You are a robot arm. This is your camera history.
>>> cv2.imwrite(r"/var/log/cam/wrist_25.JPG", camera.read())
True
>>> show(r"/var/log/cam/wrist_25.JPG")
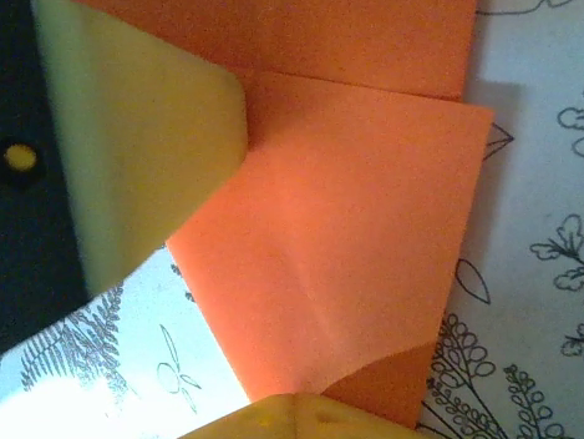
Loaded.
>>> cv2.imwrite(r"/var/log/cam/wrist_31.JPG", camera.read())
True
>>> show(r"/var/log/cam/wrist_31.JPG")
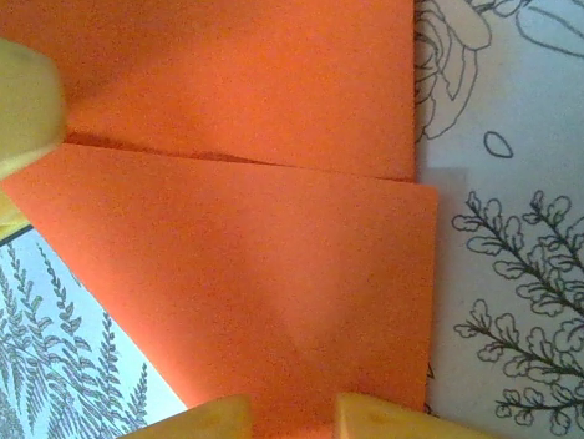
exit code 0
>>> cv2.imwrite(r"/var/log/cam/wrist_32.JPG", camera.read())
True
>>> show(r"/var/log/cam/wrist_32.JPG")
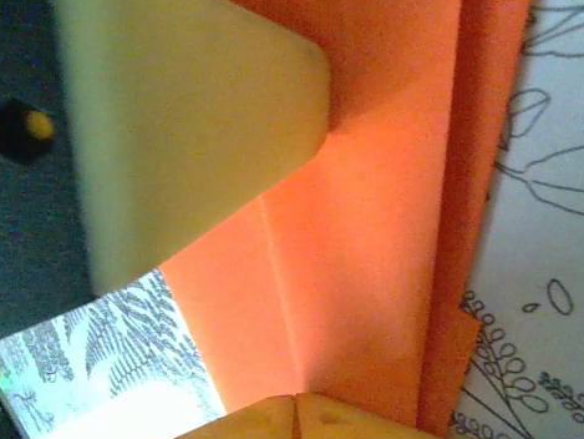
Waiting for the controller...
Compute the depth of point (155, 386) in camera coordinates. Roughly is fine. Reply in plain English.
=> About 15 cm from the camera.
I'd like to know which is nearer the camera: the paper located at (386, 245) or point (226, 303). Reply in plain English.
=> Pretty sure it's the paper located at (386, 245).
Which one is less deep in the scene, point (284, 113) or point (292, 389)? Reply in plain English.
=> Point (284, 113) is in front.
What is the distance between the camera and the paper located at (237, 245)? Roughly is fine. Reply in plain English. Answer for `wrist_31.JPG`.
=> Roughly 9 cm.
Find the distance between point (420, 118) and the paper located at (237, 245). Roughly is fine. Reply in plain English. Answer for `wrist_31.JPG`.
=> It's about 4 cm.
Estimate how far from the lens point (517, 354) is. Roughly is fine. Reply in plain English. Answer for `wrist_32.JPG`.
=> Looks like 6 cm.
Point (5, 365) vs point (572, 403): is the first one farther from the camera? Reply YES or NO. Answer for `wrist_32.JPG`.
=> YES
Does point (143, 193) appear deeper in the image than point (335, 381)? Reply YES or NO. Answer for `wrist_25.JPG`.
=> NO
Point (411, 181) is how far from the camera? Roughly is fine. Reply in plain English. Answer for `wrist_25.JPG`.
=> 7 cm.
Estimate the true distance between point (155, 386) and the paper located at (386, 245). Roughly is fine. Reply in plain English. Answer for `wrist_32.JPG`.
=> Roughly 11 cm in a straight line.
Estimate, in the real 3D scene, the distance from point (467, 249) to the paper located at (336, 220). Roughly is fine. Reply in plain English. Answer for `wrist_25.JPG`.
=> Somewhere around 2 cm.
